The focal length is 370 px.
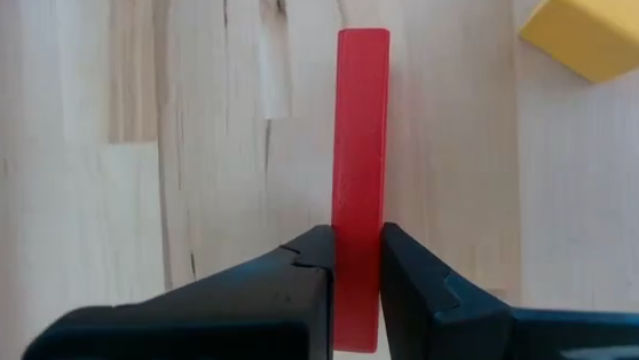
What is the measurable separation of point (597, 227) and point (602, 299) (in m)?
0.02

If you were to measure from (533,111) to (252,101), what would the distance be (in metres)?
0.10

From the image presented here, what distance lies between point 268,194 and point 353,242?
0.152 feet

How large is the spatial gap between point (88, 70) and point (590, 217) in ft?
0.62

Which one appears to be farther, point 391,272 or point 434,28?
point 434,28

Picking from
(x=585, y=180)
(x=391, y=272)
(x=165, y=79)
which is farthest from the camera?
(x=165, y=79)

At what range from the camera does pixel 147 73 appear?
0.468 feet

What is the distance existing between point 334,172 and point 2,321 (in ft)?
0.54

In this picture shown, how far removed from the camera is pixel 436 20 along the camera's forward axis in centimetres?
12.3

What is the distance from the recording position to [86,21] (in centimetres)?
14.7

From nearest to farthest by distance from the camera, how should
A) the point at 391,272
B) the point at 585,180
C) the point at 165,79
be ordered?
the point at 391,272 → the point at 585,180 → the point at 165,79

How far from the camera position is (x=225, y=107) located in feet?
0.45

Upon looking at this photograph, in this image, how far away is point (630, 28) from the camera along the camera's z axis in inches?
3.54

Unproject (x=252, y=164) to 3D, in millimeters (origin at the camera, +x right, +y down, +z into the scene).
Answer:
(-25, -6, 136)

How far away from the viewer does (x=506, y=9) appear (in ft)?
0.39

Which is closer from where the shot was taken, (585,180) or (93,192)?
(585,180)

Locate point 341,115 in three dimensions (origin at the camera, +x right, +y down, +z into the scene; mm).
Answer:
(6, -18, 101)

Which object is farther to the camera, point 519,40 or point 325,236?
point 519,40

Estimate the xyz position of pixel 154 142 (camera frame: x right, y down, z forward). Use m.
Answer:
(-0.064, -0.014, 0.143)

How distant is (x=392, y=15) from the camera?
0.13 m

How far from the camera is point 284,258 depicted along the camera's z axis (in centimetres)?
8.2

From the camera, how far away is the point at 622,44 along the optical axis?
95 millimetres
